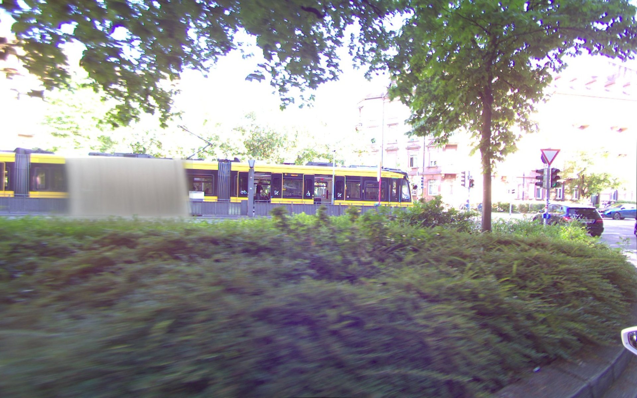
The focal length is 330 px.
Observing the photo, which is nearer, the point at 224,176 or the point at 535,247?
the point at 535,247

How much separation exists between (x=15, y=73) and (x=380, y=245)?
459 centimetres

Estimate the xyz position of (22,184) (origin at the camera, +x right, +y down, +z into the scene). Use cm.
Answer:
(-1705, -94, 1868)

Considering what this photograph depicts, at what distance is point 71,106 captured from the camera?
32.9 metres

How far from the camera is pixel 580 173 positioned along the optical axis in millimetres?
41306

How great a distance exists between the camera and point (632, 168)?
154 feet

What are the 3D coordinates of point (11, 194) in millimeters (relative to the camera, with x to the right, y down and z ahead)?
(-15765, -323, 16624)

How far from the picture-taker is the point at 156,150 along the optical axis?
36.2m

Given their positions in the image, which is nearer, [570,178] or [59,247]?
[59,247]

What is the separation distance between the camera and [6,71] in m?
3.18

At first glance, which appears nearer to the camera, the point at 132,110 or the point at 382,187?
the point at 132,110

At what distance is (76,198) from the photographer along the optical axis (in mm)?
17122

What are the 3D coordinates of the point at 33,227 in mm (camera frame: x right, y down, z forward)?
(-4763, 406, 5406)

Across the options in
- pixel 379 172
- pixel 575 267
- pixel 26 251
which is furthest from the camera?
pixel 379 172

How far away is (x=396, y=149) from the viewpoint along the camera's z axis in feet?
157

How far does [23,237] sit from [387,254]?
5.33 m

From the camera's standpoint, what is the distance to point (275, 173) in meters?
20.9

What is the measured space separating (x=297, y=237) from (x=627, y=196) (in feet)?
201

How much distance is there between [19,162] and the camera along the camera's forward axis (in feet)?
61.1

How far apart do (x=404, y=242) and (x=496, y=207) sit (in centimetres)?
4016

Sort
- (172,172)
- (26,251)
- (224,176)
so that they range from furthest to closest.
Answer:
(224,176), (172,172), (26,251)

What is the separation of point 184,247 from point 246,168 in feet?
56.0

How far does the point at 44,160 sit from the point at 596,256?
24.5 meters
